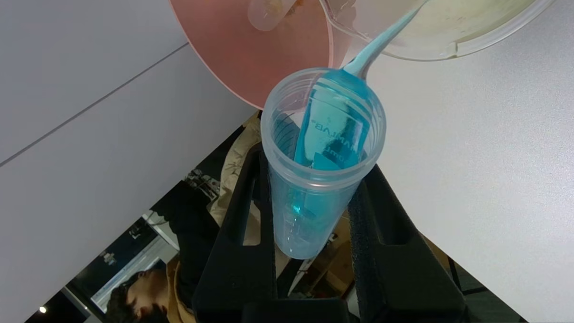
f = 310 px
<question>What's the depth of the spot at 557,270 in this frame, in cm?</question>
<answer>27.3cm or so.</answer>
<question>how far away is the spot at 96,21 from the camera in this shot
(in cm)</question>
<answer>Maybe 27.4cm.</answer>
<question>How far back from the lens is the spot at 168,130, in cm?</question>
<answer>Somewhere near 51.9cm.</answer>
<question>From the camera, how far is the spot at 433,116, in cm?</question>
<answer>Approximately 25.2cm.</answer>
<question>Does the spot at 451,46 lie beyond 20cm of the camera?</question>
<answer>No</answer>
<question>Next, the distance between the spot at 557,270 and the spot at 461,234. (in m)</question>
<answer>Approximately 0.078m.</answer>
